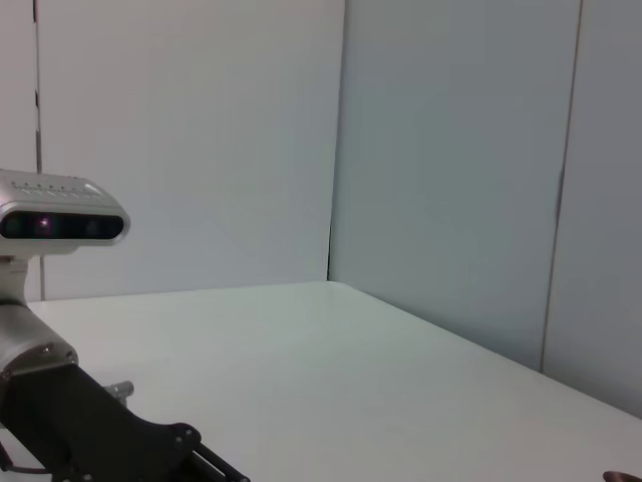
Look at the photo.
Give me the range from the camera to point (427, 352).
Options: 182 millimeters | 344 millimeters | 652 millimeters | 96 millimeters
Answer: 652 millimeters
Say the depth of point (407, 347).
Options: 1452 millimeters | 3184 millimeters | 663 millimeters | 6981 millimeters
Answer: 663 millimeters
Camera distance of point (274, 219)?
Options: 1279 millimeters | 884 millimeters
Answer: 884 millimeters
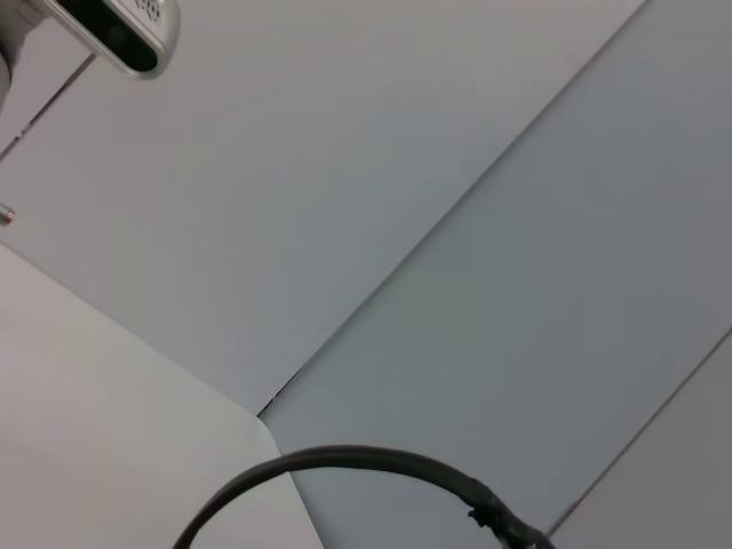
Give me the range from the camera to point (542, 77).
Options: 817 millimeters | 430 millimeters
Answer: 817 millimeters
Say the depth of point (638, 176).
Options: 1121 millimeters | 1846 millimeters | 681 millimeters
Answer: 681 millimeters
Camera distance of point (232, 112)?
Options: 1213 millimeters | 2061 millimeters | 714 millimeters
Answer: 714 millimeters
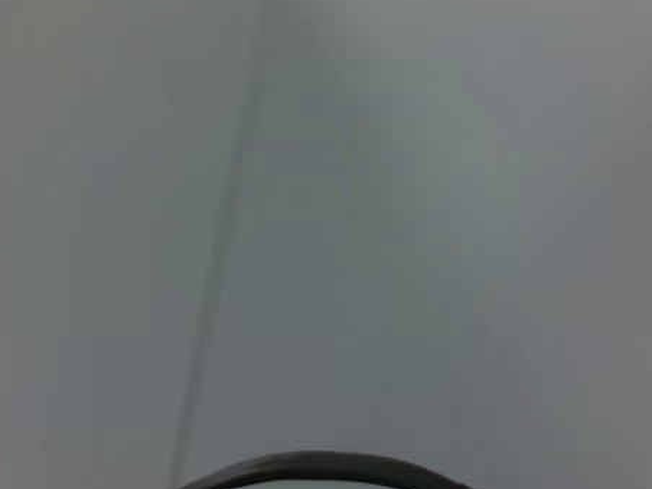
Give me the range from the camera to point (201, 424).
Options: 892 millimeters | 594 millimeters
Answer: 594 millimeters
Say the depth of point (18, 407).
Options: 686 millimeters | 1158 millimeters | 1957 millimeters
Answer: 686 millimeters
Camera distance of point (123, 483)?
Options: 616 millimeters | 338 millimeters | 1122 millimeters | 2043 millimeters
Answer: 616 millimeters
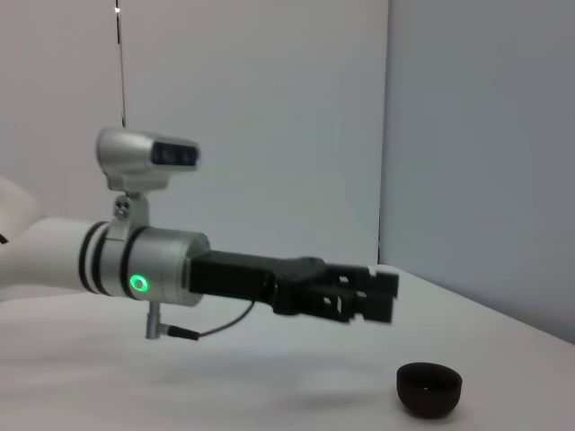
Give me the range from the camera to point (556, 238).
Options: 1023 millimeters | 370 millimeters | 223 millimeters | 615 millimeters
Answer: 615 millimeters
Say the depth of point (535, 215).
Options: 640 millimeters | 1152 millimeters | 2075 millimeters
Answer: 640 millimeters
Camera distance of point (95, 328)?
Options: 408 millimeters | 271 millimeters | 614 millimeters
Answer: 614 millimeters
